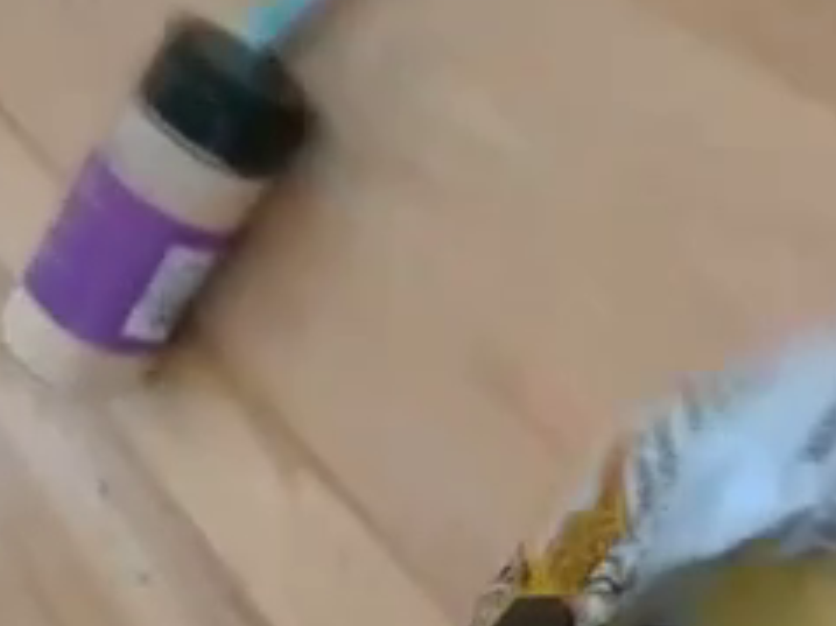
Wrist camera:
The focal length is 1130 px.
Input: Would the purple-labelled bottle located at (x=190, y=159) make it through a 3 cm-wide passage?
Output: No
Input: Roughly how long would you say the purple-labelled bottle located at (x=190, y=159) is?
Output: Roughly 11.5 cm
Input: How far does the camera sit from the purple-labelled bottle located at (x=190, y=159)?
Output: Roughly 31.0 cm
